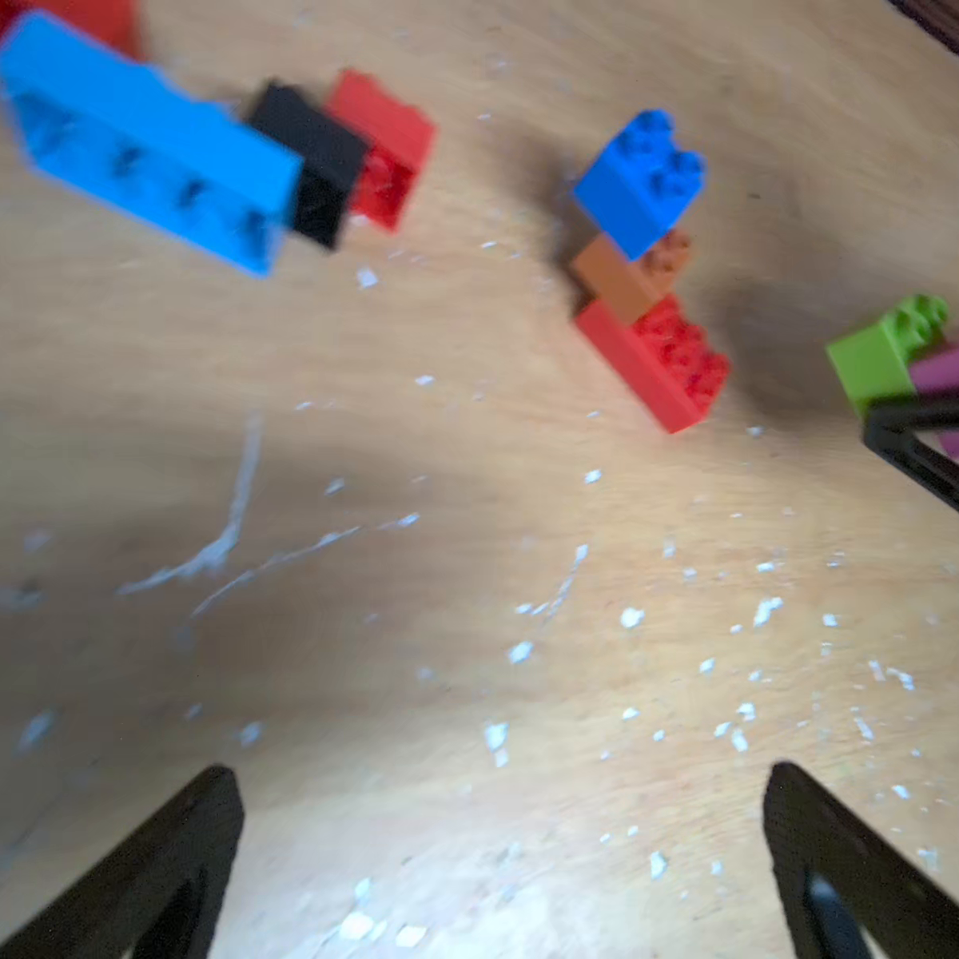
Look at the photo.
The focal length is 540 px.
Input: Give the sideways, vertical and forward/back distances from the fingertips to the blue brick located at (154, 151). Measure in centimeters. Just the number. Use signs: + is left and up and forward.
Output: +8.4, +9.7, +9.4
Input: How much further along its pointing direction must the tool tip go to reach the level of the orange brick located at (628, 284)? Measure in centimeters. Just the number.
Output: 14.5
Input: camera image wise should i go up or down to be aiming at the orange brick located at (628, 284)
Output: up
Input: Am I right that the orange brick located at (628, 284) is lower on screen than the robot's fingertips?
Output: no
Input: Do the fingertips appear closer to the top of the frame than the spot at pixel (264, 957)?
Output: yes
